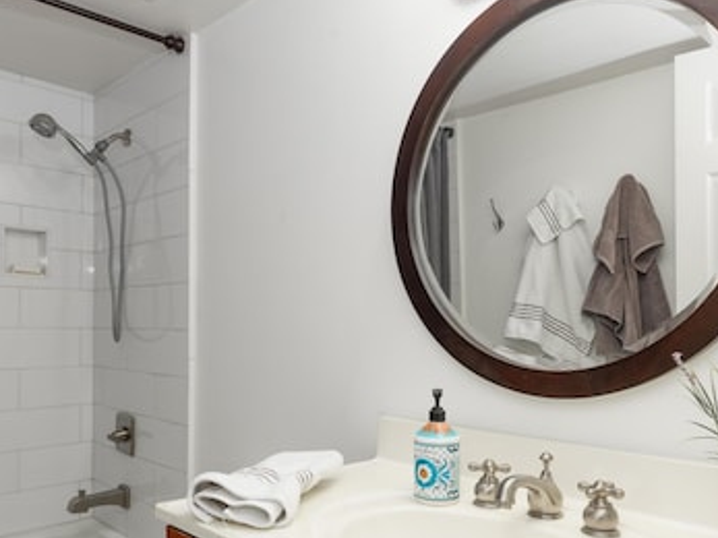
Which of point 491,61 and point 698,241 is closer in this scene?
point 698,241

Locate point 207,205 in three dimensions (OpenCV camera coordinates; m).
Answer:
(-0.46, -0.19, 1.98)

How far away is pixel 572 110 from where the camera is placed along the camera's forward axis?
1128mm

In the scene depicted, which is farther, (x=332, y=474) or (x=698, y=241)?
(x=332, y=474)

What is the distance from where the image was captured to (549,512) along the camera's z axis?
37.7 inches

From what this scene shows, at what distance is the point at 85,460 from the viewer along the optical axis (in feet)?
8.15

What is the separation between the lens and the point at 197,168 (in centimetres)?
203

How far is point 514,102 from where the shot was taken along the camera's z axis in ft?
3.95

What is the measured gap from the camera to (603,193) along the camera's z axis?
1082 millimetres

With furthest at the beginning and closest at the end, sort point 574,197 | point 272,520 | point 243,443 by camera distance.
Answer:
point 243,443
point 574,197
point 272,520

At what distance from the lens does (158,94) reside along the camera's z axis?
7.26ft

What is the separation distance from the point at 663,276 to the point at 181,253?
1.47 m

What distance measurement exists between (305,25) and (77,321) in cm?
152

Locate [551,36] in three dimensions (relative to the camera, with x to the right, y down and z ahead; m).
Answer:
(0.34, -0.41, 1.16)

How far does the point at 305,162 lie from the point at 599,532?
109cm

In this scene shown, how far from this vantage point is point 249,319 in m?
1.79

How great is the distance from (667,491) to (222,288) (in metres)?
1.31

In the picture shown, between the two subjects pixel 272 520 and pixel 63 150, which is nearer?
pixel 272 520

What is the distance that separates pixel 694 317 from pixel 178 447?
157cm

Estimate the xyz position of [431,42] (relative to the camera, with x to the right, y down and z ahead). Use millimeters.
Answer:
(150, -468, 1365)

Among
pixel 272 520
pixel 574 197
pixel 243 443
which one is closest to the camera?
pixel 272 520

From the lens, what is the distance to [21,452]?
233 centimetres

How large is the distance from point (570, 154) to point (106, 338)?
193 centimetres
